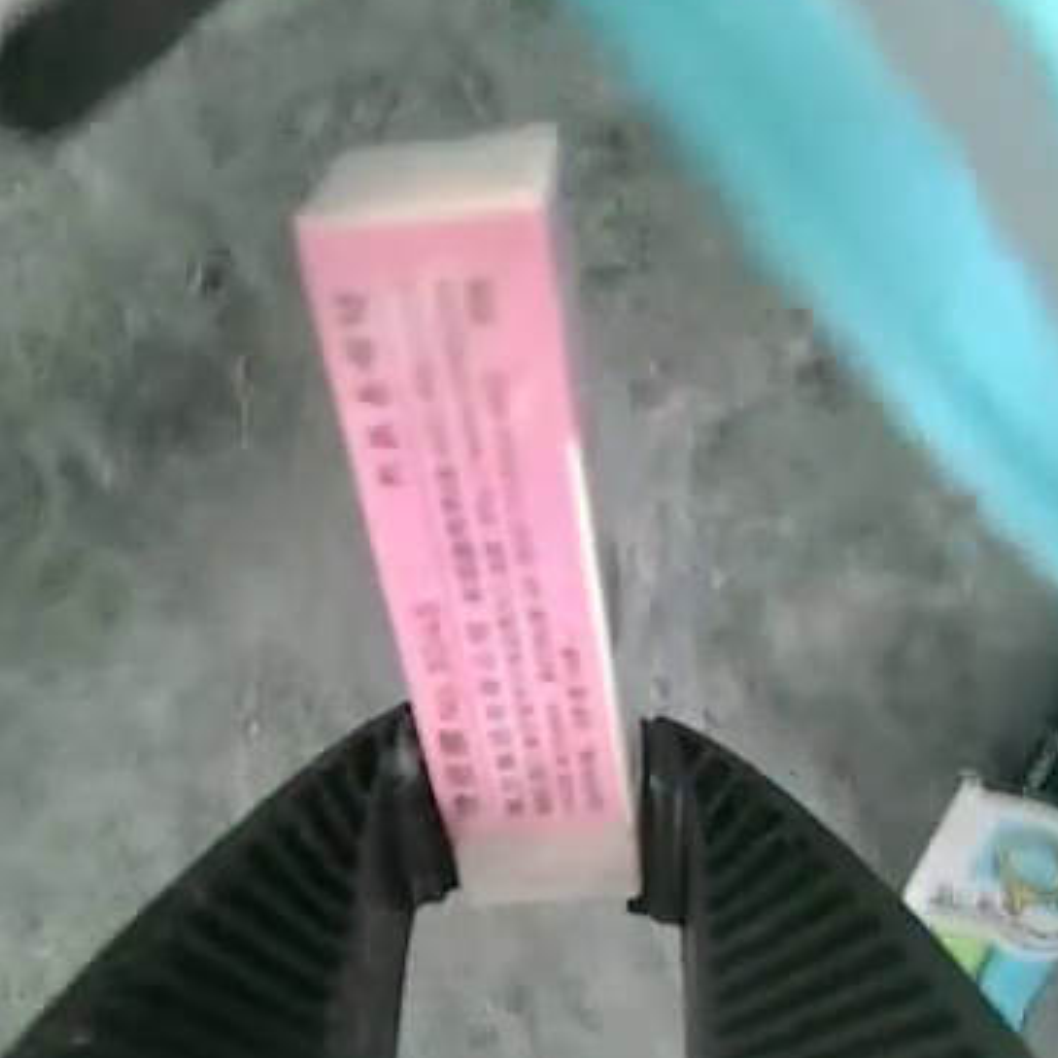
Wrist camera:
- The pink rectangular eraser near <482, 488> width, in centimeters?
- Just about 1.9 cm.
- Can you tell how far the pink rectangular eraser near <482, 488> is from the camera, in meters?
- It's 0.108 m away.
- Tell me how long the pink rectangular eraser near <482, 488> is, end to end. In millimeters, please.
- Around 70 mm, longest side.
